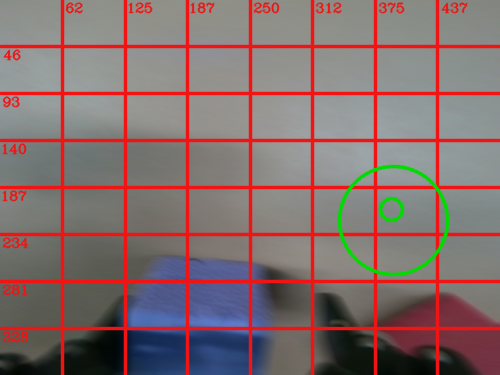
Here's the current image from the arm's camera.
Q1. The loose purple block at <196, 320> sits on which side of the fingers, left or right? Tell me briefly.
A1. Left.

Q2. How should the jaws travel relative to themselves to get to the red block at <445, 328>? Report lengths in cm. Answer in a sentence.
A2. Head 11.7 cm to the right, 1.7 cm down and 0.2 cm back.

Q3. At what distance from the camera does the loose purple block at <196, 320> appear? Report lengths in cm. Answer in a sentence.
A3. I'd estimate 11.7 cm.

